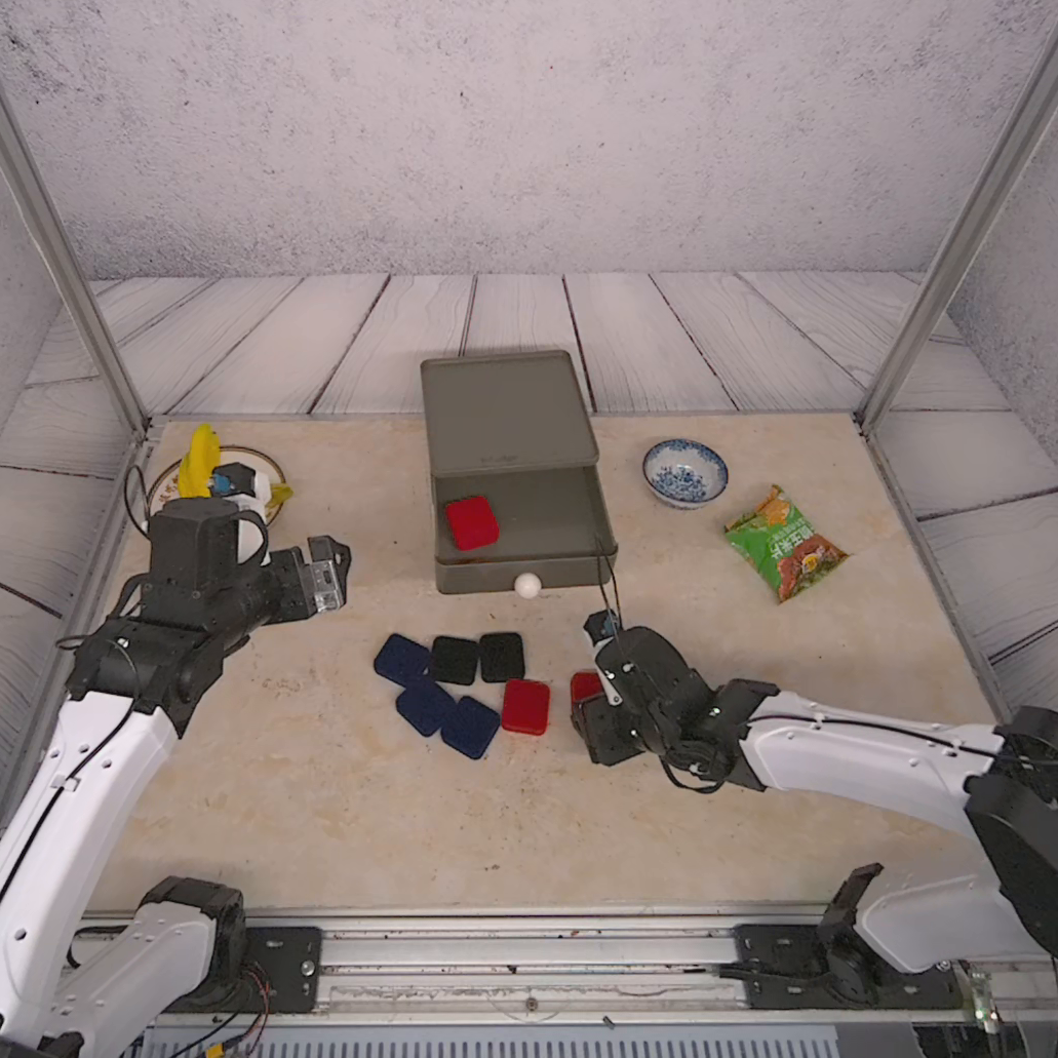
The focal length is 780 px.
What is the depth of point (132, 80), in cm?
88.4
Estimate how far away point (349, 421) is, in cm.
125.7
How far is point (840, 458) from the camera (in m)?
1.186
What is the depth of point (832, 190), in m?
0.986
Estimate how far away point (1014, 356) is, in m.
0.956
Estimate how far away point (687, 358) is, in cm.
119.1
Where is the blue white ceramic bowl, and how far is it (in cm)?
(687, 475), 113.8 cm
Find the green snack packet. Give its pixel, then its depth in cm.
(777, 538), 101.2 cm
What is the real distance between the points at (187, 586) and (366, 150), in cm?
62.2
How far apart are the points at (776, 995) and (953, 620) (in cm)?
57.4
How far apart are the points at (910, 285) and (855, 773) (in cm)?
81.3
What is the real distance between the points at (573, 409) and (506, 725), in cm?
38.7
